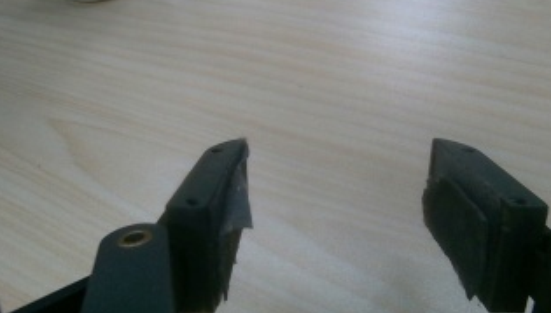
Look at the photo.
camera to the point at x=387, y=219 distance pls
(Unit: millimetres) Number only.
144
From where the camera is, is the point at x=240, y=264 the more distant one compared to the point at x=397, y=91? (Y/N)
N
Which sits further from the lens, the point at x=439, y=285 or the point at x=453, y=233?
point at x=439, y=285
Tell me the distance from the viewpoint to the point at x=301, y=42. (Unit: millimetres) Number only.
205
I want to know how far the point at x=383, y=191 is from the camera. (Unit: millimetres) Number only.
151
